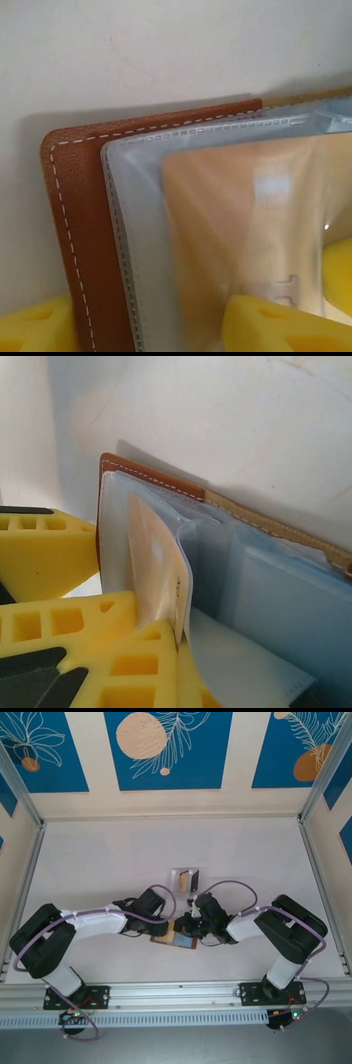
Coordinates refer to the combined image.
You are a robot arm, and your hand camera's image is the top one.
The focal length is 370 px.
Tell me the end-effector-frame translation to the tan credit card at (261, 206). Answer in inches. A rough figure will do.
right: 1 inch, up: 1 inch and forward: 0 inches
